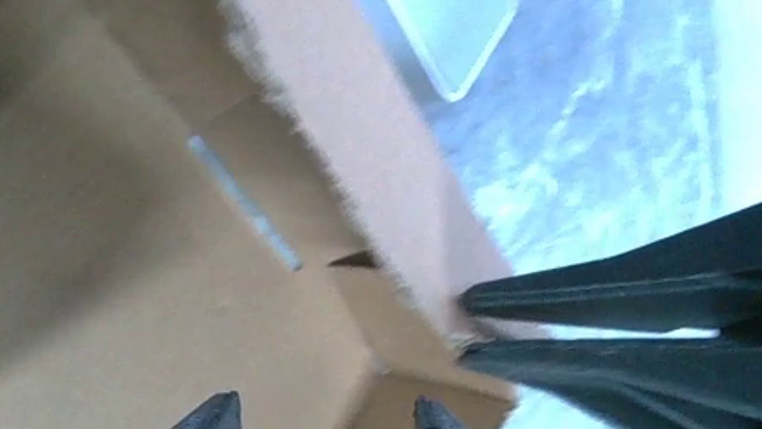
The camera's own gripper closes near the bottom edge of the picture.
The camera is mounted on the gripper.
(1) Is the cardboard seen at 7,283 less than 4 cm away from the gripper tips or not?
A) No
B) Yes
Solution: A
